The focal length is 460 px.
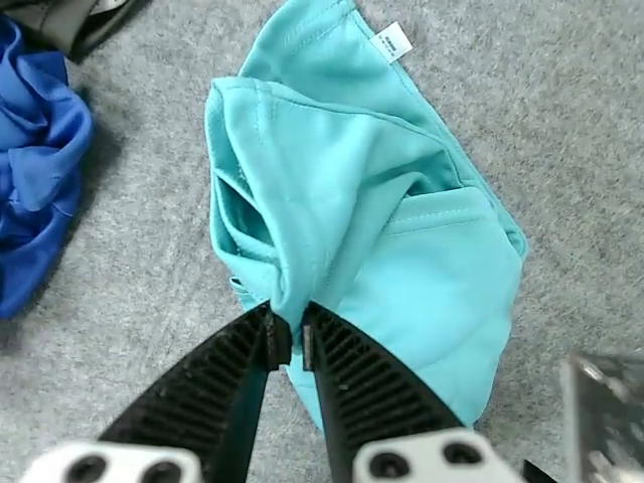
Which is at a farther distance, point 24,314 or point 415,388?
point 24,314

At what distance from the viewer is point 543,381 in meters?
0.259

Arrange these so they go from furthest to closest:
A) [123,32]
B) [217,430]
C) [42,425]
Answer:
[42,425], [123,32], [217,430]

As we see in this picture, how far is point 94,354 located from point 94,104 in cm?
13.1

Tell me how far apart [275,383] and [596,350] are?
7.03 inches

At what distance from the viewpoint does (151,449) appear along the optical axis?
78mm

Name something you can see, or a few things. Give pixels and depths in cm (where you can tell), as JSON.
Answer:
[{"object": "teal shirt", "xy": [372, 243]}, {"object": "dark shirt", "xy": [81, 21], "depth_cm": 19.4}, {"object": "blue shirt", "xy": [35, 201], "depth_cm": 19.6}]

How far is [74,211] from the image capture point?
219 mm

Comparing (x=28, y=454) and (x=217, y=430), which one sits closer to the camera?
(x=217, y=430)

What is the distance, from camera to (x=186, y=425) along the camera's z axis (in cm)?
8.5

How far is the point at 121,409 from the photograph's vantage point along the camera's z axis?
257 mm

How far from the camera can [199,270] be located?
0.776 ft

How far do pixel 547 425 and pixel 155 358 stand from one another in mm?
227

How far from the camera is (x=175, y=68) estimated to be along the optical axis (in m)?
0.209

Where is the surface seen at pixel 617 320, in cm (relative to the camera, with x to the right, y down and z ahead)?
(16.7, 4.6, 24.9)

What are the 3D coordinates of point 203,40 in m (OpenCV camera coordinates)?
(-0.047, -0.088, 0.206)

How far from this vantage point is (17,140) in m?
0.185

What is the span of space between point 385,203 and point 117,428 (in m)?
0.114
